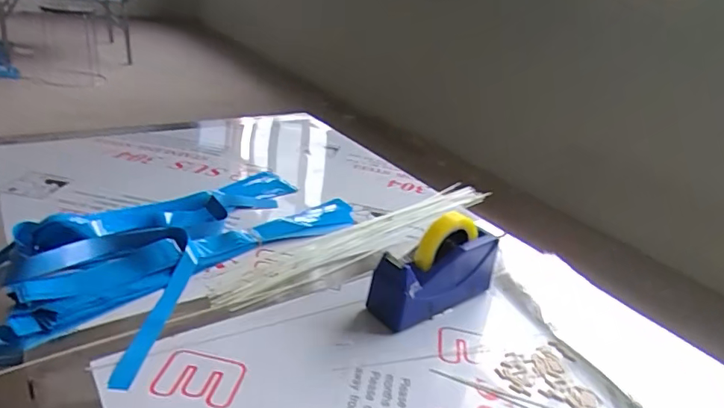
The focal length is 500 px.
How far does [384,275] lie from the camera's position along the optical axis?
681 mm

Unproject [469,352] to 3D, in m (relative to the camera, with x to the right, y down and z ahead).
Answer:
(0.142, 0.197, 0.664)

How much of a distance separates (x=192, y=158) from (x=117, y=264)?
1.450ft

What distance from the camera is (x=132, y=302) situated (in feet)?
2.19

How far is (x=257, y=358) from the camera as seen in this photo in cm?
61.9

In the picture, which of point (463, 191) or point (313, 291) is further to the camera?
point (463, 191)

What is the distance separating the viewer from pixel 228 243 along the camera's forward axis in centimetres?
82.3

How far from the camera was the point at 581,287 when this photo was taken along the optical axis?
87.5cm

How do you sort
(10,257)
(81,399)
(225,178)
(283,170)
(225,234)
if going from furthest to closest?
(283,170), (225,178), (225,234), (10,257), (81,399)

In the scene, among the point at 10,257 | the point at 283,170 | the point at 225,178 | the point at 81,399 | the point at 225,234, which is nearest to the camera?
the point at 81,399

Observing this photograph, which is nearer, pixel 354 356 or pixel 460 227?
pixel 354 356

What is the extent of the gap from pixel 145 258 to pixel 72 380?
0.738ft

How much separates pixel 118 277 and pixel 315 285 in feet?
0.92

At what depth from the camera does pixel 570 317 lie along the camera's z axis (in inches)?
33.71

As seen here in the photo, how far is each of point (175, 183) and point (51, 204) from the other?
0.890 ft

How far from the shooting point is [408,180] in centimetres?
118.6

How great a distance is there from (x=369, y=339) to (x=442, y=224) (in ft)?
0.60

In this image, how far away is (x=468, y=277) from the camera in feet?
2.41

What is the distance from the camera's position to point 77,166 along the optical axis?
3.830 ft

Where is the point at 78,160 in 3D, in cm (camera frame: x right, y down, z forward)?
(-66.2, -10.2, 117.1)

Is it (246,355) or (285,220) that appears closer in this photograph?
(246,355)

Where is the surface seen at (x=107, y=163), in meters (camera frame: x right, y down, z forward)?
(-0.587, -0.094, 1.157)

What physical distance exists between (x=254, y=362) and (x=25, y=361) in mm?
250
